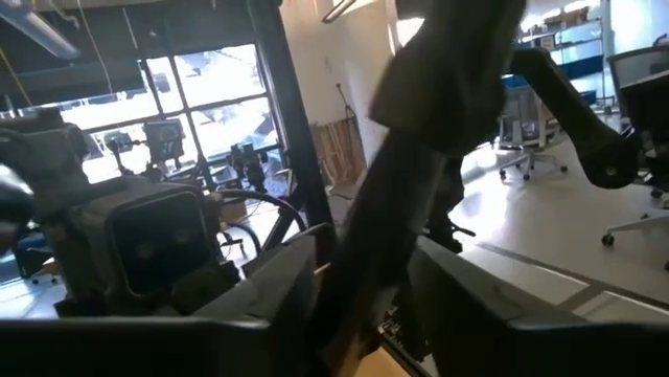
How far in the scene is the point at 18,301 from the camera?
9.805 feet

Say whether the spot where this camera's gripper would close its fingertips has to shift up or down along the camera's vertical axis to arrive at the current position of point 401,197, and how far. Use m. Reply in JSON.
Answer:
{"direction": "up", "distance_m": 0.018}

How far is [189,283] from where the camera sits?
0.587ft

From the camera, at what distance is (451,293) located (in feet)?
0.251

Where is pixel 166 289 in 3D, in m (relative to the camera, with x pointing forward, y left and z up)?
(0.173, 0.087, -0.050)

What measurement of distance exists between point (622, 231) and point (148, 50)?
4.557m

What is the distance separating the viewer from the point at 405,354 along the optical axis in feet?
1.477

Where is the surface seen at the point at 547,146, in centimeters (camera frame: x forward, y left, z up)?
(369.6, -231.3, 50.2)

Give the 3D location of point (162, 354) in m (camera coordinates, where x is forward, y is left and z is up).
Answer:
(0.035, 0.018, -0.017)

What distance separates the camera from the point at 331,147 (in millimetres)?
4539

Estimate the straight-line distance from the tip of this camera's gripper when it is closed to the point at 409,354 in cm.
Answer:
40.2

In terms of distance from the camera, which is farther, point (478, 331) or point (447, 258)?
point (447, 258)

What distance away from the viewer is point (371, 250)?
90 mm

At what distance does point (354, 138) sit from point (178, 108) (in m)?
2.198

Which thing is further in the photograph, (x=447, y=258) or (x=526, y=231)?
(x=526, y=231)

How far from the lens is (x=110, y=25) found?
3567mm

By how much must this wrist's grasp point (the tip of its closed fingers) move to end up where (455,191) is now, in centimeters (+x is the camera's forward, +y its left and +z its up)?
(54.0, -21.7, 2.0)

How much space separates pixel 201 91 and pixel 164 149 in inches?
41.84

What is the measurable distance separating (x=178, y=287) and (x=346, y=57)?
461.4cm

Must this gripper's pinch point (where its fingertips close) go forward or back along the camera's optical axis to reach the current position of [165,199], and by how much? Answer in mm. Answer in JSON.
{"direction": "forward", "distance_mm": 65}

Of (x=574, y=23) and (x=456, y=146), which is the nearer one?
(x=456, y=146)

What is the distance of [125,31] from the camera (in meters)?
3.614

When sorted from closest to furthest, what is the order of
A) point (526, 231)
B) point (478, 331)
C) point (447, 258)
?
point (478, 331), point (447, 258), point (526, 231)

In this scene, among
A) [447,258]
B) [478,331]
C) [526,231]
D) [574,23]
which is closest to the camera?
[478,331]

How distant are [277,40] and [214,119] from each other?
11.359ft

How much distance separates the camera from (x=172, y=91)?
3712 millimetres

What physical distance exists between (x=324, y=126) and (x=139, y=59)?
2.221m
